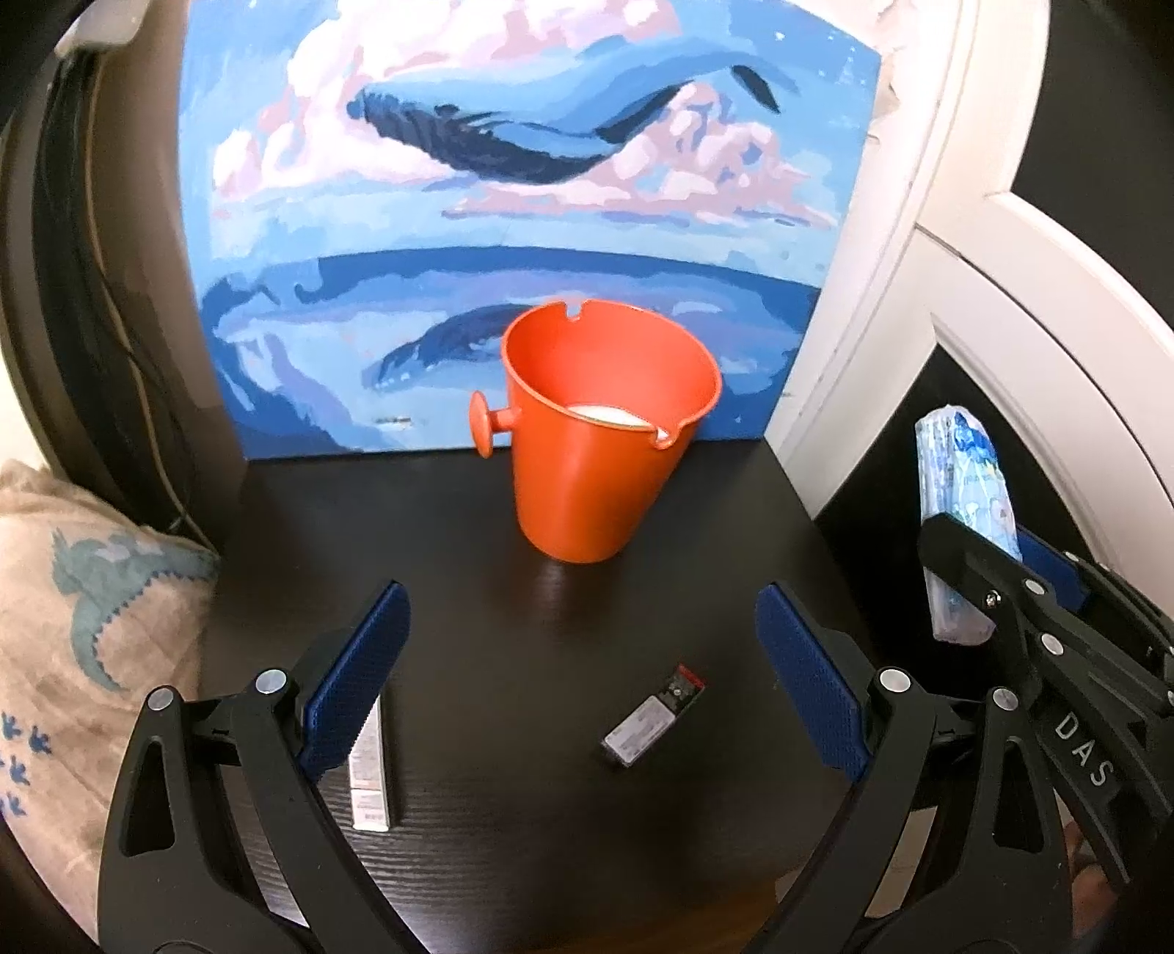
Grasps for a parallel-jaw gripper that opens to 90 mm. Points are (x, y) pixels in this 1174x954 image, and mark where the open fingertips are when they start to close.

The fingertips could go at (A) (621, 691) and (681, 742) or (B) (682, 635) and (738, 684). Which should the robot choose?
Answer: A

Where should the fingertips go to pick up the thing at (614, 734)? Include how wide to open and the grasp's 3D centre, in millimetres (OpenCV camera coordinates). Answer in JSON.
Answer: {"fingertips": [[624, 694], [674, 743]], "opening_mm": 44, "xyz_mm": [39, 148, 239]}

